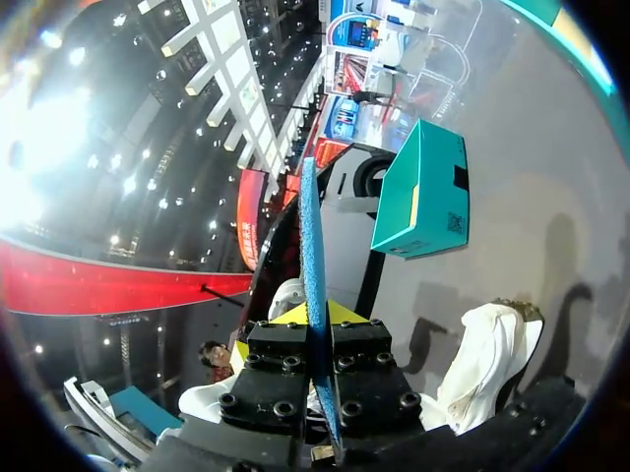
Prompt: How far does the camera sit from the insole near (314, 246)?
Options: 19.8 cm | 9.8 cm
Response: 9.8 cm

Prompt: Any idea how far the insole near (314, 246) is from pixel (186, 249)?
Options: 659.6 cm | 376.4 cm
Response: 659.6 cm

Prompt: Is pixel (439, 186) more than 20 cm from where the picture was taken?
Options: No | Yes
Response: Yes

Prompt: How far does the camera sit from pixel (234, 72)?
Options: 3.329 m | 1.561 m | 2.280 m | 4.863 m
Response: 4.863 m

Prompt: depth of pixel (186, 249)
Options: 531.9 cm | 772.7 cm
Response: 531.9 cm

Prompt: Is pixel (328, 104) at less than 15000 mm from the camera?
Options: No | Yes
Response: Yes

